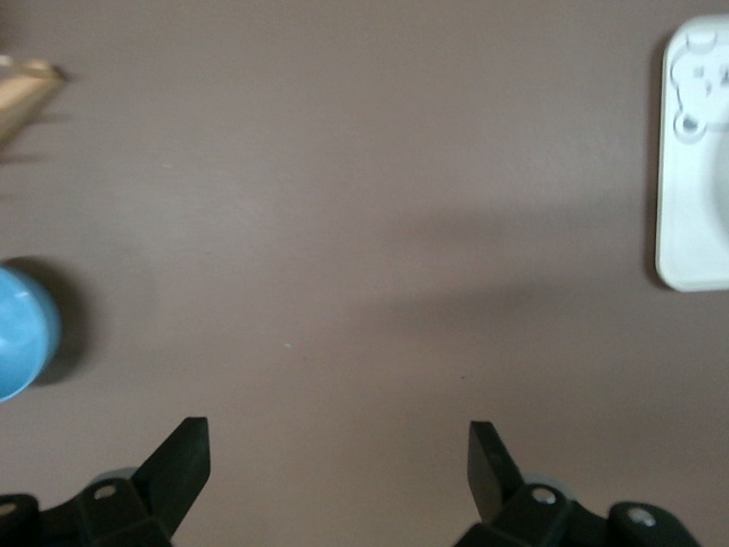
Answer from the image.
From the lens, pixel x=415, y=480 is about 0.493 m away.
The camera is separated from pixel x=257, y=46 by 0.425 m.
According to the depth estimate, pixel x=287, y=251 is 0.453 m from the camera.
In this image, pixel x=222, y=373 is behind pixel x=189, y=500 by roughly 0.331 m.
